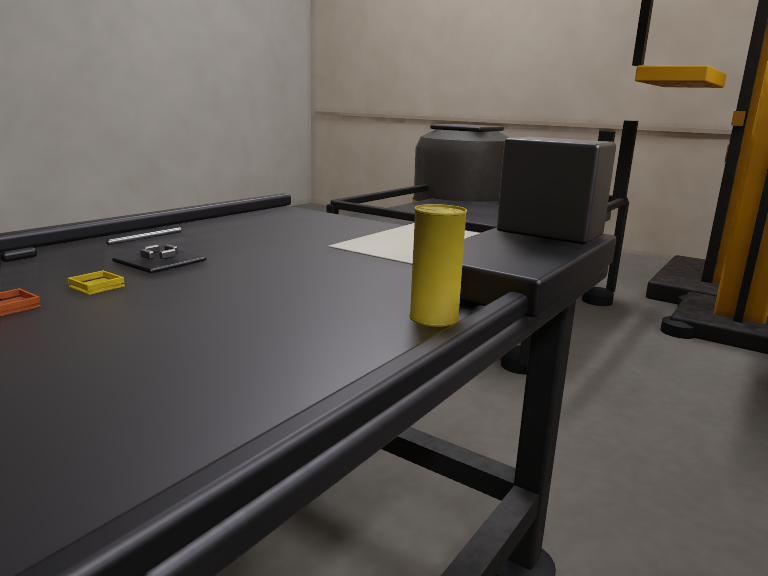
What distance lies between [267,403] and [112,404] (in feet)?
0.501

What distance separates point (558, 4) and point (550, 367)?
14.358 ft

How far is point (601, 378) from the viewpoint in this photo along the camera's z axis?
2.548 metres

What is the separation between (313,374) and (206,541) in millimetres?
263

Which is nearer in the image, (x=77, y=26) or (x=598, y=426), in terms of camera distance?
(x=598, y=426)

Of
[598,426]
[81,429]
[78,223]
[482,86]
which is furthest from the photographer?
[482,86]

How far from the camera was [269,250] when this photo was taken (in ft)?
3.923

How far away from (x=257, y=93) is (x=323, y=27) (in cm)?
105.3

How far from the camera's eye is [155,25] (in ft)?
15.630

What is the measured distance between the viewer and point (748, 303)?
9.864ft

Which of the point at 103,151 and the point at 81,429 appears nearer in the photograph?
the point at 81,429

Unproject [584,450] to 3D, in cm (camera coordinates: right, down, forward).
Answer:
(69.0, 55.9, 200.4)

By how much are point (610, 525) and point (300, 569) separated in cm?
87.0

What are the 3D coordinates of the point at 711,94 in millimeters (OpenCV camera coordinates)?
(2382, -1407, 4235)

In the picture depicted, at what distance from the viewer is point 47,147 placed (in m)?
4.273

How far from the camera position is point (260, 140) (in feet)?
19.425

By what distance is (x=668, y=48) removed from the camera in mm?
4325

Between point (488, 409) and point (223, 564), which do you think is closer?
point (223, 564)

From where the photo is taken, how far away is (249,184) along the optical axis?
19.416 feet

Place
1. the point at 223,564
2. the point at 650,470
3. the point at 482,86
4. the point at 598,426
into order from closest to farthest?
the point at 223,564, the point at 650,470, the point at 598,426, the point at 482,86

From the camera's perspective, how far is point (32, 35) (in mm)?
4048

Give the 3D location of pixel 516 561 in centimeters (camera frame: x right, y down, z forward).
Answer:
(31.8, 65.7, 139.9)

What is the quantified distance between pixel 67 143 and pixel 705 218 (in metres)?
4.865
